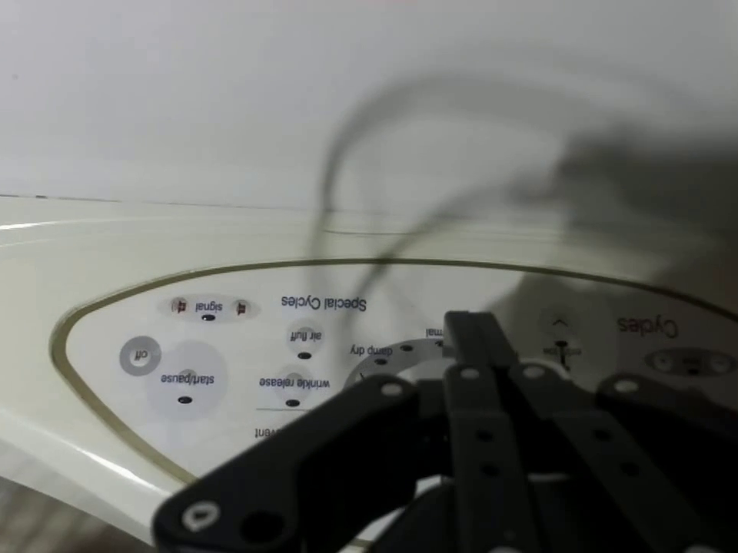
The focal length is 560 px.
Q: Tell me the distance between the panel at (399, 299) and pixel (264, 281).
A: Around 68 mm
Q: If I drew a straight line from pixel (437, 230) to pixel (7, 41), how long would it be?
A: Around 208 mm
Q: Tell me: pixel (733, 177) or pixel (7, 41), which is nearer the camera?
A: Pixel (7, 41)
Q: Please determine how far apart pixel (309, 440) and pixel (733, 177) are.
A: Around 271 mm
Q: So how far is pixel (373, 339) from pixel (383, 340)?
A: Around 5 mm
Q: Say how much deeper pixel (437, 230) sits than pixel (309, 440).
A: Around 195 mm
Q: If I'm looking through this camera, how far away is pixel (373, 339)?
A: Around 274 mm
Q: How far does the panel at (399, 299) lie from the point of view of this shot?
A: Around 283 mm
